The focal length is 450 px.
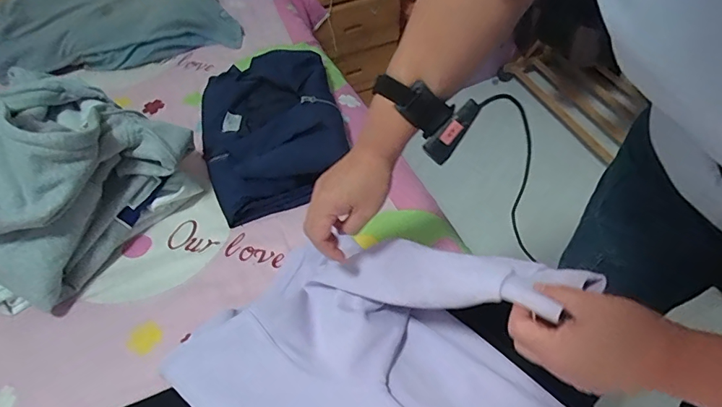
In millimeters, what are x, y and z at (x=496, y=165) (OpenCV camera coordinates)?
(413, -114, 1396)

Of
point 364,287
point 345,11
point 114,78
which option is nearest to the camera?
point 364,287

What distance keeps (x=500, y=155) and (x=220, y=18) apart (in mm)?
887

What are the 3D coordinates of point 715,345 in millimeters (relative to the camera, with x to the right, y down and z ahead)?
(237, 95, 310)

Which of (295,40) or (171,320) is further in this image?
(295,40)

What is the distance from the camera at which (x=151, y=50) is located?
1.070 m

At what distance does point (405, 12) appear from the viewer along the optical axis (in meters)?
1.524

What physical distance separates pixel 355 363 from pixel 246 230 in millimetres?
330

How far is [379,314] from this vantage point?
0.551 m

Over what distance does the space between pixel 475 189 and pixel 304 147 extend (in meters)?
0.785

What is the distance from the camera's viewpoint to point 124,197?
2.257 ft

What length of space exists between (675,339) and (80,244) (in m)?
0.727

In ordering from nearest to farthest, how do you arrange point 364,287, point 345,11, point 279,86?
point 364,287
point 279,86
point 345,11

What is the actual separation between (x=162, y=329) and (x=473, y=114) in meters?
0.493

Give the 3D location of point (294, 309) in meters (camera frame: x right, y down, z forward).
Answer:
(-0.089, 0.141, 0.588)

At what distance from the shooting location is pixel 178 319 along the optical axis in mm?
612

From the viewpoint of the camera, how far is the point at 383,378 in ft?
1.609

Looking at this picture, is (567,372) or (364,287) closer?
(567,372)

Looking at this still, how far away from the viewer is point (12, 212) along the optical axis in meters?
0.580

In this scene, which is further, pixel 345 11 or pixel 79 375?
pixel 345 11

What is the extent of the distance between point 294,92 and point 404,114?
1.427 ft

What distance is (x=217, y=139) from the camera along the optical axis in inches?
32.57

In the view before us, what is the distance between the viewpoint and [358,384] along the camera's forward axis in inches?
19.22
